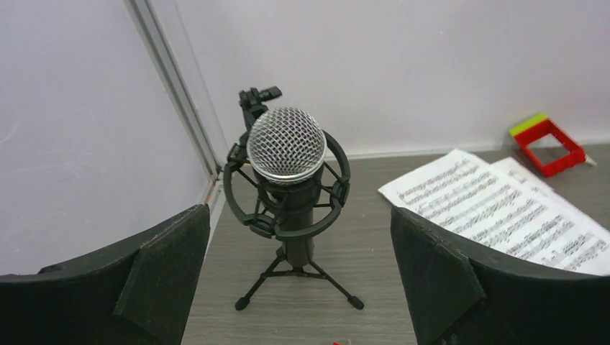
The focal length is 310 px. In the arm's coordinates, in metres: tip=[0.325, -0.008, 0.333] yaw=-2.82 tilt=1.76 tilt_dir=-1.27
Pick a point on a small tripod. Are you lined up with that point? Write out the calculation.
Small tripod: at (326, 277)
Spot straight below the gripper: below the picture
Gap right in the picture ~ -0.007 m
Gap up in the picture ~ 0.147 m
Picture right, in the arm's axes = (cos(yaw), sin(yaw)) = (cos(-2.82), sin(-2.82)) = (-0.949, -0.316)
Picture up, in the arm's axes = (-sin(yaw), cos(yaw)) = (0.316, -0.949)
Move = gap right * picture right + gap up * picture up = -0.007 * (-0.949, -0.316) + 0.147 * (0.316, -0.949) = (0.053, -0.137) m
New position = tip + move = (0.325, -0.008) + (0.053, -0.137) = (0.378, -0.145) m
Distance to move = sqrt(0.053**2 + (-0.137)**2) = 0.147 m
Lined up (within 0.02 m)? 0.147 >= 0.02, so no
